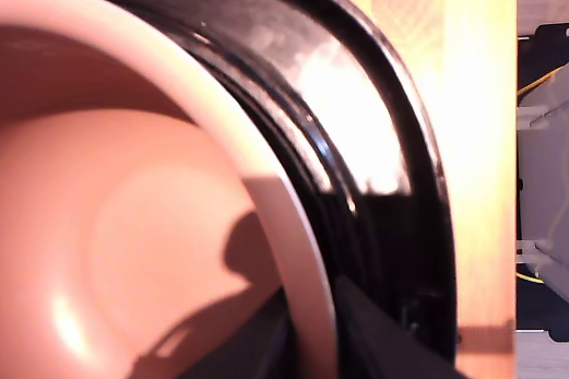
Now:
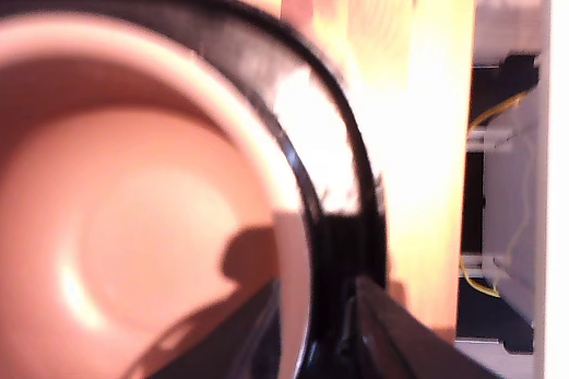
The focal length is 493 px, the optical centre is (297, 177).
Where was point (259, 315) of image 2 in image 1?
on the gripper
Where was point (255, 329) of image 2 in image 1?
on the gripper
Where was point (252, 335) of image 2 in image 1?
on the gripper
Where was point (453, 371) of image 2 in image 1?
on the gripper
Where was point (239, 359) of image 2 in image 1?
on the gripper
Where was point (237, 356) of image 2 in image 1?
on the gripper
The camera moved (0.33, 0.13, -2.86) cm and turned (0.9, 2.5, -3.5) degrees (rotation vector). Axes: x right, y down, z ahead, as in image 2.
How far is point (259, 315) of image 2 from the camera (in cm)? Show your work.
In image 1: it moves with the camera, so can't triangulate
Depth by eye: about 10.8 cm
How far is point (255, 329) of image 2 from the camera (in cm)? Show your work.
In image 1: it moves with the camera, so can't triangulate
Depth by eye: about 10.1 cm
